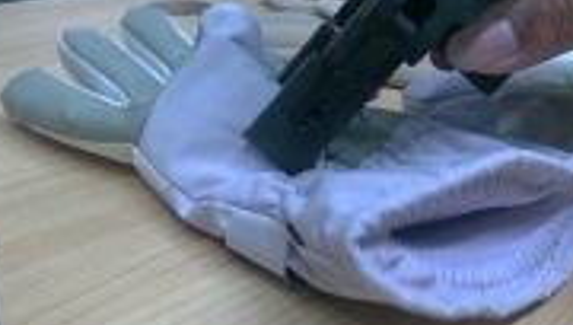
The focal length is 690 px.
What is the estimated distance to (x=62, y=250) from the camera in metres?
0.232

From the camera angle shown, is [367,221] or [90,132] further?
[90,132]

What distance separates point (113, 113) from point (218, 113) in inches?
2.08

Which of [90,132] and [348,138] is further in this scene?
[90,132]

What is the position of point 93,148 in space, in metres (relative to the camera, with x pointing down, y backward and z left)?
(-0.005, -0.286, 0.080)

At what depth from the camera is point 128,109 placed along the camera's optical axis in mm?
276

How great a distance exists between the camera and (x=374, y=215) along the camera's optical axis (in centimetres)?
18.1

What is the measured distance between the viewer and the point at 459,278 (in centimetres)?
19.8

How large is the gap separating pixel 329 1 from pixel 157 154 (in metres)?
0.253

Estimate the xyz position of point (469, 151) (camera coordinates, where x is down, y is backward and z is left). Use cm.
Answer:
(-0.3, -23.3, -6.1)

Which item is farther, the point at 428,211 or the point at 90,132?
the point at 90,132

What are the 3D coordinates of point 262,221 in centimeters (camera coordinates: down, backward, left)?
(1.9, -21.6, 0.8)

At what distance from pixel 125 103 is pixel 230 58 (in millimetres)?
58

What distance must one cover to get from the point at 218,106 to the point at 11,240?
0.086 meters

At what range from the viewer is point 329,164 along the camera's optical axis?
242mm

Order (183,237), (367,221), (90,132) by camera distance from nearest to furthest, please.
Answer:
(367,221) → (183,237) → (90,132)

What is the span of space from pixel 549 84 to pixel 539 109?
1.2 cm

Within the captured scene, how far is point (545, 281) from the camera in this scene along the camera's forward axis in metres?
0.214

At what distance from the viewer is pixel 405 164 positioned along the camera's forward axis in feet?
0.755

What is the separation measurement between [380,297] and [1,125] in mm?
216

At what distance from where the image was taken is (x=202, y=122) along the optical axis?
25.0 centimetres

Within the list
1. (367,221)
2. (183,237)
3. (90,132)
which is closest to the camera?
(367,221)

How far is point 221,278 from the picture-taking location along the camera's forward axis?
0.221 m
